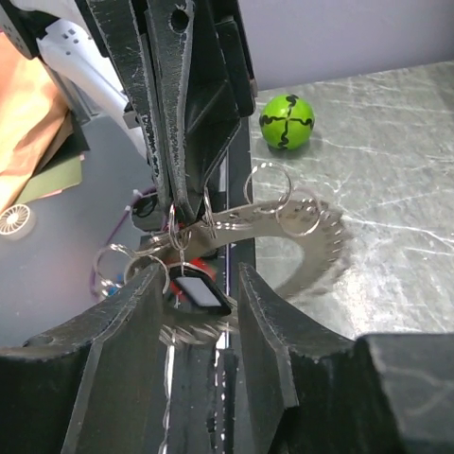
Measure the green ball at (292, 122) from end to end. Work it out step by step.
Actual size: about 8.0 cm
Edge pixels: (259, 122), (314, 122)
Apparent size = 314 - 259 = 55 px
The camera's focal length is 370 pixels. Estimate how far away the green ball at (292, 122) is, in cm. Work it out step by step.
Depth = focal length * actual size / apparent size = 370 * 8.0 / 55 = 53.8 cm
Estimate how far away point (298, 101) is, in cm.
54.0
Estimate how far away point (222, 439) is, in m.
0.38
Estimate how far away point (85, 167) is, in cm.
67.3
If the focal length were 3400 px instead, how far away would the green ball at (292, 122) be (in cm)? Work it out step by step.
Depth = focal length * actual size / apparent size = 3400 * 8.0 / 55 = 494.5 cm
